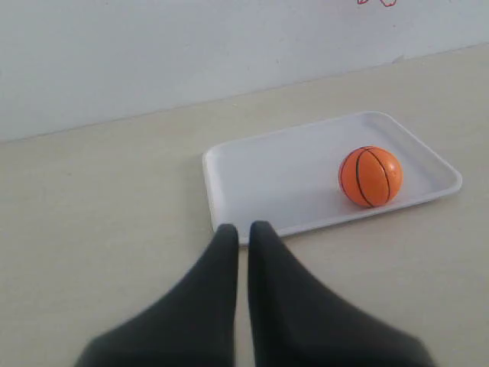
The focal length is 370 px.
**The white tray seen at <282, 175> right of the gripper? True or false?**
true

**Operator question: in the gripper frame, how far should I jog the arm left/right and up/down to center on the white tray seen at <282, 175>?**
Move the gripper 4.6 cm to the right and 10.0 cm down.

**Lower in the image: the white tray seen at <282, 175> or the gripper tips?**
In the image, the gripper tips appear lower than the white tray seen at <282, 175>.

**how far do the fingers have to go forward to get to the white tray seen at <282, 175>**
That'd be 32.6 cm.

